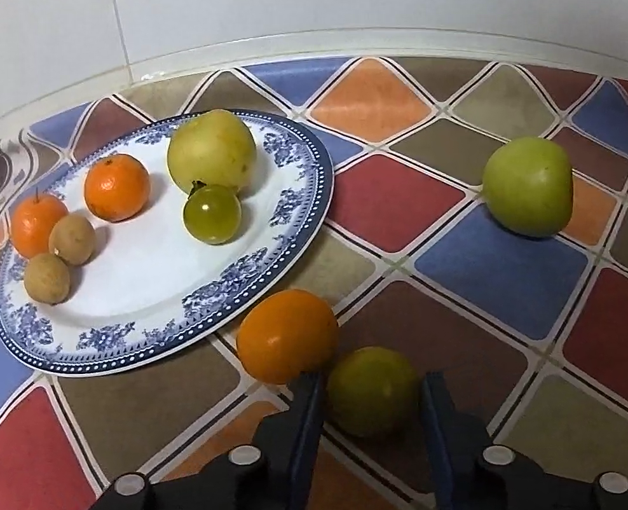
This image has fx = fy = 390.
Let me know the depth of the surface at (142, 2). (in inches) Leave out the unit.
9.8
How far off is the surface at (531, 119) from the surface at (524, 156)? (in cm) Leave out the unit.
14.7
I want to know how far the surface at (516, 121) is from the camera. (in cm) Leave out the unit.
26.4
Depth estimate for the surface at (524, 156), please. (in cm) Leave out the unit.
15.6
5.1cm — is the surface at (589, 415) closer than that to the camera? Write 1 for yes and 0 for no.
0
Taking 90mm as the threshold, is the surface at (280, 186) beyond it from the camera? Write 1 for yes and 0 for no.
1
